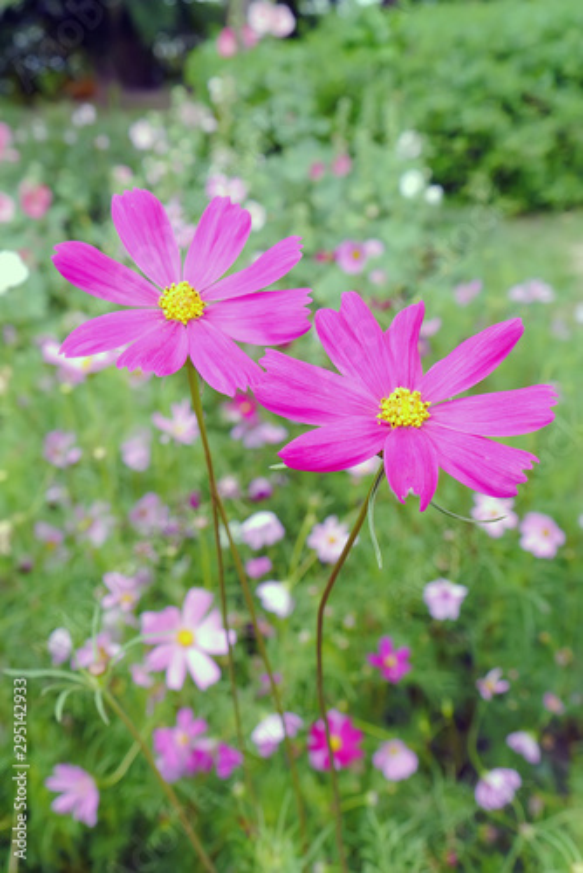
I want to know how far the pollen on flower center seen at <404, 409> is from the camera. (in mm) 295
how far between the pink cosmos flower seen at <404, 404> and the pollen on flower center seen at <404, 409>
(in mm) 2
Where along the depth axis is the pink cosmos flower seen at <404, 404>, counting from the camera, in mm? 296
How far off is the pink flower petal seen at <498, 412> from whoever took this picture, in mm? 293
Tell me the distance from the viewpoint to the surface at <138, 206>. (in mm) 311
Distance, the pink flower petal seen at <498, 412> to the surface at <154, 238>, in mm? 109
Can you tell how far the surface at <96, 266> is from the camera, in mm? 305
Could you work out the distance between the surface at <138, 206> and the surface at <369, 362>, in mm? 79
